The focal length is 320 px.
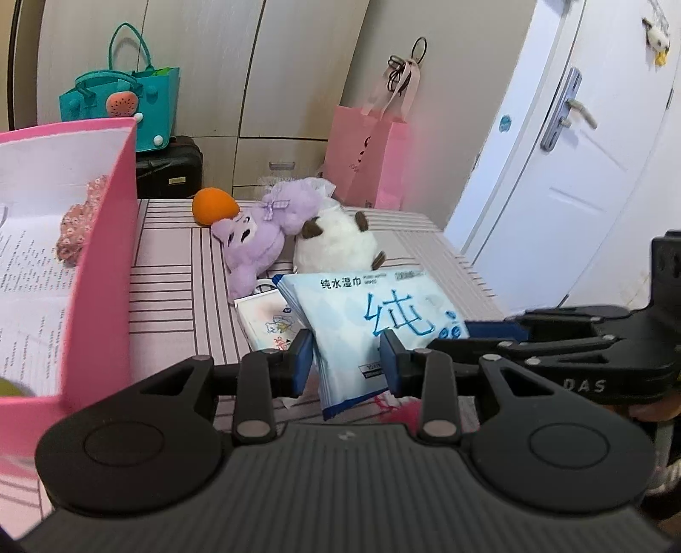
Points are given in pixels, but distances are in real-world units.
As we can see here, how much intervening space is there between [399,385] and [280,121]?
1.06 metres

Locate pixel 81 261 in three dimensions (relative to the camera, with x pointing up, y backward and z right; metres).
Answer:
(0.001, -0.100, -0.111)

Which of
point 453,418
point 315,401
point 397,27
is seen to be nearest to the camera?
point 453,418

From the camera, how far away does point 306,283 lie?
0.572 feet

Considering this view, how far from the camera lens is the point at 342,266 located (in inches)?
9.94

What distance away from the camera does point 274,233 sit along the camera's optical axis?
26.1 cm

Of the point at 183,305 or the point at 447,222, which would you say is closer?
the point at 183,305

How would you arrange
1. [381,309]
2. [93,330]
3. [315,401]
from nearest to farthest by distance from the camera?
[93,330] < [381,309] < [315,401]

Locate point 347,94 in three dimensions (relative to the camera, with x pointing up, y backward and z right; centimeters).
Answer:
(60.2, -102.3, 1.3)

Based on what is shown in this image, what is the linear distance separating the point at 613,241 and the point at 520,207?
78.2 cm

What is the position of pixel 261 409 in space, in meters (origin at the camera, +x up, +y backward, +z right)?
(-0.034, -0.067, -0.019)

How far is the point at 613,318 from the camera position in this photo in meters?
0.15

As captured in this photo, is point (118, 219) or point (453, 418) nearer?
point (453, 418)

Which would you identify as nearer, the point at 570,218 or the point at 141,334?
the point at 141,334

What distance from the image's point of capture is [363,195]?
0.82 m

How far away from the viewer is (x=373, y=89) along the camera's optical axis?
88.8 centimetres

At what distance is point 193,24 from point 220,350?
36.15 inches

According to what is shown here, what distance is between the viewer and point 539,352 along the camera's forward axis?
0.13 metres

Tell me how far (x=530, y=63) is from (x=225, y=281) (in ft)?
2.13

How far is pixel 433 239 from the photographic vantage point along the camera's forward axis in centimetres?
44.5

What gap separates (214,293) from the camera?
255mm

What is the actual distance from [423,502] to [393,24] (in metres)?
1.08

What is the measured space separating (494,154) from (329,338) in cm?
59.0
